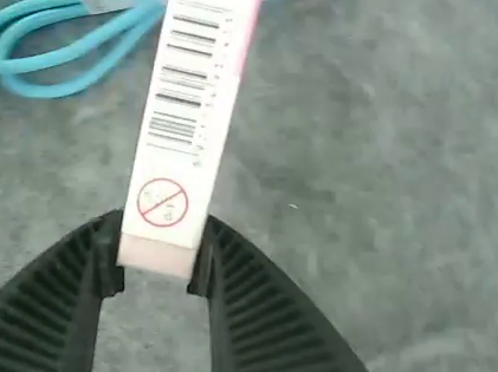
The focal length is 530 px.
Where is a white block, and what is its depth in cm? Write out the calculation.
Position in the image: (185, 111)
Opposite edges: (144, 111), (227, 129)
Apparent span = sqrt((227 - 144)^2 + (129 - 111)^2) = 85 px
Actual span: about 1.7 cm
Depth = focal length * actual span / apparent span = 530 * 1.7 / 85 = 10.6 cm
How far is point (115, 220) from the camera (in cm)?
12.3
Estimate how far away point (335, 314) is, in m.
0.24
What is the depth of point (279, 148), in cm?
24.0
